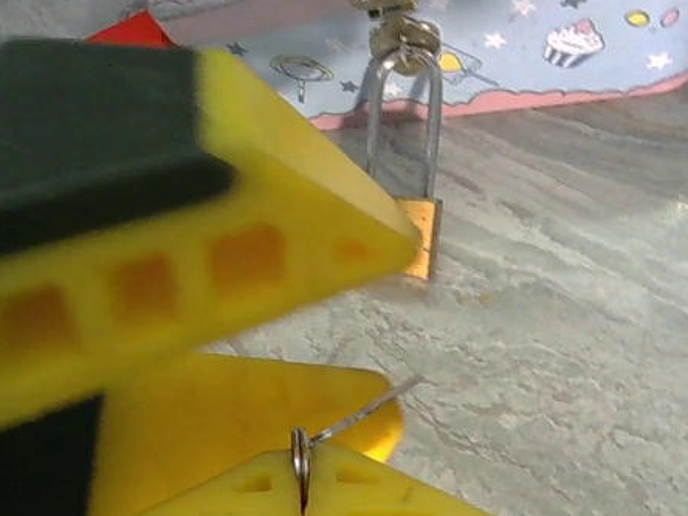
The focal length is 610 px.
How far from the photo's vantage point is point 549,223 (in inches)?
7.82

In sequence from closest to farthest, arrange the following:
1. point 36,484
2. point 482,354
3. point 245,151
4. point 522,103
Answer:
point 245,151
point 36,484
point 482,354
point 522,103

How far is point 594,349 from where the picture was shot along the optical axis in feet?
0.58

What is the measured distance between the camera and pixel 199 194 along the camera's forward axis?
60 mm

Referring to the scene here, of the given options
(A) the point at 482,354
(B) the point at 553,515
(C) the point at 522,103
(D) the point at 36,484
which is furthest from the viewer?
(C) the point at 522,103

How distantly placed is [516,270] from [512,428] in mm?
49

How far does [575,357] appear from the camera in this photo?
0.18 metres

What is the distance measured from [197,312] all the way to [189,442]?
4.9 cm

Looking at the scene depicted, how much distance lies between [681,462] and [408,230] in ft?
0.39

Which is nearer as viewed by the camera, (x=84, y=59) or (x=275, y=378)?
(x=84, y=59)

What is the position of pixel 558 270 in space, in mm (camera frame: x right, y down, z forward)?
(66, 4, 191)

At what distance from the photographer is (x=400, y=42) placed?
193 millimetres

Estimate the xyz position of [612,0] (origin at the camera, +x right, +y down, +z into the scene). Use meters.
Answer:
(0.074, -0.072, 0.173)

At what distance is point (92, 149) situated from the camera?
0.193 feet

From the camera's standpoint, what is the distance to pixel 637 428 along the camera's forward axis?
0.542ft

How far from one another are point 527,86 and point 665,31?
0.139 feet

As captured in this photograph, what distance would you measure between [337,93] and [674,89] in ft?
0.37

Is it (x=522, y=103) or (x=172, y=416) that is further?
(x=522, y=103)

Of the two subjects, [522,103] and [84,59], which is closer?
[84,59]

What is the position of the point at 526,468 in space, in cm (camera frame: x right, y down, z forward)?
(5.0, 5.8, 17.0)

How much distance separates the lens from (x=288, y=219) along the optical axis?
6.9 cm

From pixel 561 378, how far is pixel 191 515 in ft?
0.44

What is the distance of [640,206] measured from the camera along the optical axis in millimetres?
191
